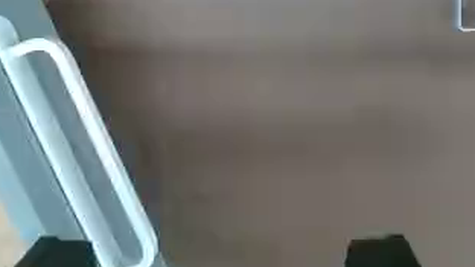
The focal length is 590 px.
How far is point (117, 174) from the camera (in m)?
0.373
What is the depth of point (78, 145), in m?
0.393
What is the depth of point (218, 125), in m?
0.633
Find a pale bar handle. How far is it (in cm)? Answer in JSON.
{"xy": [107, 139], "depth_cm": 37.3}
